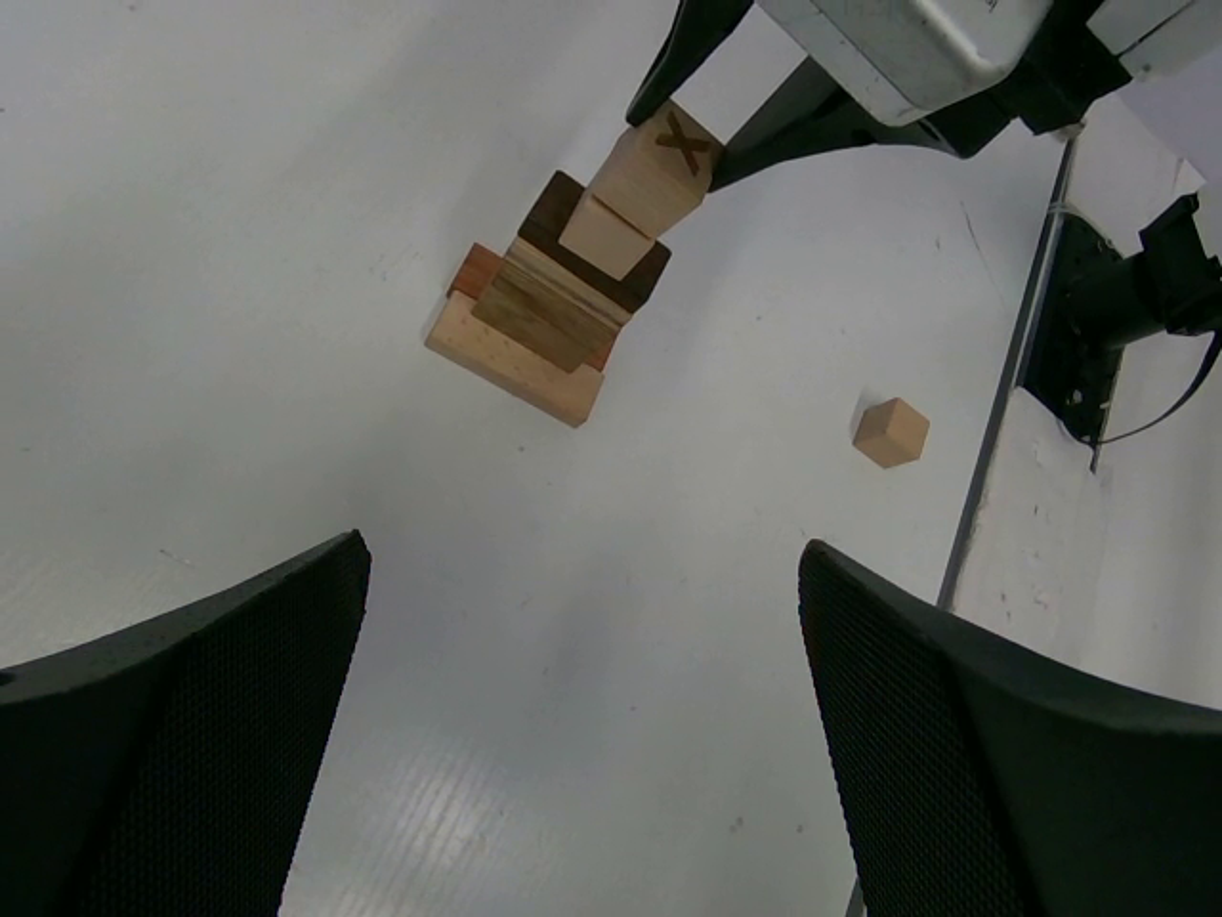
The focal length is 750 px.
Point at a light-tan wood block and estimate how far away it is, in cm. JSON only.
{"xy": [892, 430], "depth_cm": 45.8}
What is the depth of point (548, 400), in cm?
38.4
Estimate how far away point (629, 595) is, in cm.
39.0
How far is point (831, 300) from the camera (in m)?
0.503
